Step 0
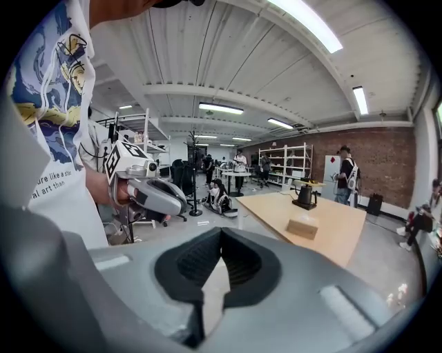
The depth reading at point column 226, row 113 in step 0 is 3.4 meters.
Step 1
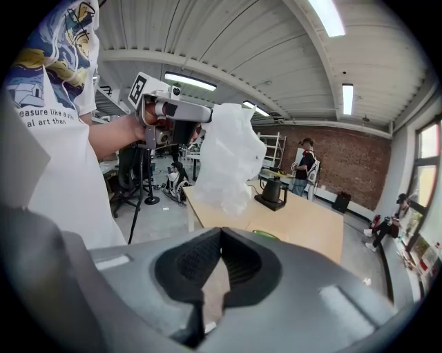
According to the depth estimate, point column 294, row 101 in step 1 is 2.3 meters from the camera.
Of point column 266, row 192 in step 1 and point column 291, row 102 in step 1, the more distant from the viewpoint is point column 291, row 102 in step 1.
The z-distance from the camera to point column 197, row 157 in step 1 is 2.9 meters.
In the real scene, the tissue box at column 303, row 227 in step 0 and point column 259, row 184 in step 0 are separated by 4.6 meters, point to point.
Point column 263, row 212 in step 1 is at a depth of 0.6 meters.
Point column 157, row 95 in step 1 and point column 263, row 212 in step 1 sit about 0.7 meters from each other.
